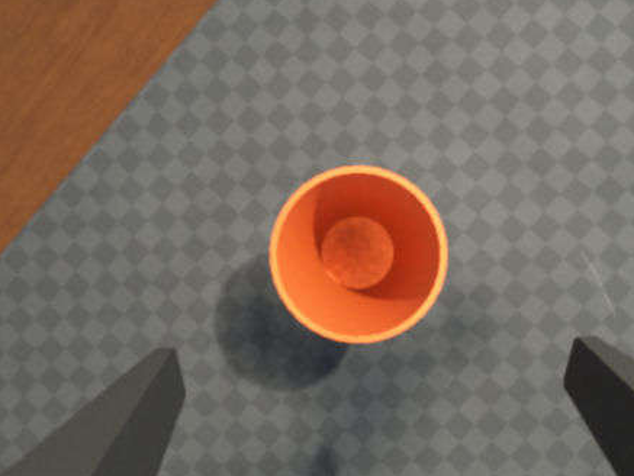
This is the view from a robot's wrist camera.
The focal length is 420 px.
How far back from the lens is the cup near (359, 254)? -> about 306 mm
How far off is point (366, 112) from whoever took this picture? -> about 312 mm
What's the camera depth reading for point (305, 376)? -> about 311 mm
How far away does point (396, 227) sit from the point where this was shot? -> about 268 mm
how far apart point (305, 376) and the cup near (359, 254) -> about 100 mm
